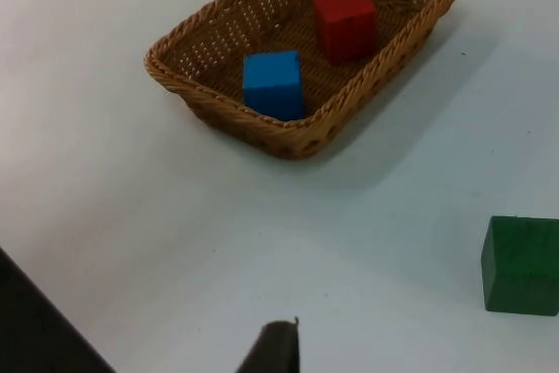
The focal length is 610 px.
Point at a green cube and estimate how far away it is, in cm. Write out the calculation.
Position in the image: (526, 264)
Endpoints: (525, 313), (530, 217)
Size in pixels = sqrt((530 - 525)^2 + (313 - 217)^2) = 96 px
Actual size ≈ 6.7 cm
Depth = focal length * actual size / size in pixels = 610 * 6.7 / 96 = 42.6 cm
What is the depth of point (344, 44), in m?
0.597
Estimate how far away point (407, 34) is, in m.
0.552
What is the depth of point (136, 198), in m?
0.525
